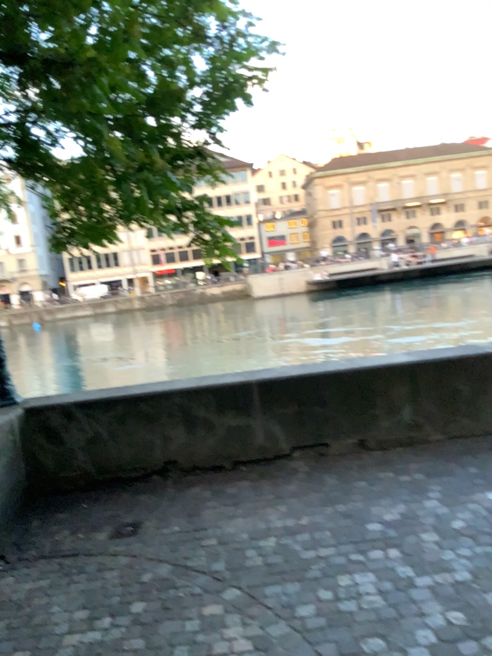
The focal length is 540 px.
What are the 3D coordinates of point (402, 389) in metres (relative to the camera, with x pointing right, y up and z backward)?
(1.27, -0.55, -4.36)

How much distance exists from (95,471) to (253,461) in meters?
1.34

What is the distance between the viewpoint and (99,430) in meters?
4.49

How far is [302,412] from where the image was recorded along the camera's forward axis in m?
4.41

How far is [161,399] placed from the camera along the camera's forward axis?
4.45 meters

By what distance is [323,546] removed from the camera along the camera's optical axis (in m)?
3.05

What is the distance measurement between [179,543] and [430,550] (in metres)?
1.48

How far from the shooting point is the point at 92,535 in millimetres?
3674

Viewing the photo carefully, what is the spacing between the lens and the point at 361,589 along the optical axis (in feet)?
8.46

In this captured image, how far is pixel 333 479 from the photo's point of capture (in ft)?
13.2

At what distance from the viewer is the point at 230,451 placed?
4480 mm

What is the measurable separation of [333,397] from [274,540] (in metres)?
1.48

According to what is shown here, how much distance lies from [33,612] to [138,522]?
1.02m

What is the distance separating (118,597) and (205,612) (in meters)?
0.54

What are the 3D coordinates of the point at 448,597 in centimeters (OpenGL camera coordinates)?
(91, -124, -243)

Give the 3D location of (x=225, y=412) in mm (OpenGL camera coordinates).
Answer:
(-159, -753, -4441)

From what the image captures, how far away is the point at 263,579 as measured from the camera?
2.80 m
